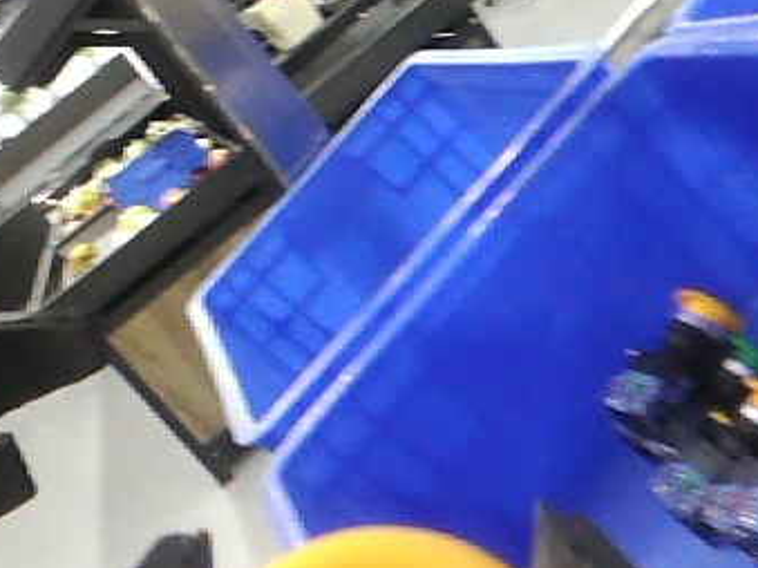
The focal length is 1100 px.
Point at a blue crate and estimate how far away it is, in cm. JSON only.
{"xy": [457, 119], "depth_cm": 103.4}
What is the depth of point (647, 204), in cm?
61.2
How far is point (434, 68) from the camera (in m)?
0.976
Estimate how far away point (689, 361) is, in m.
0.564
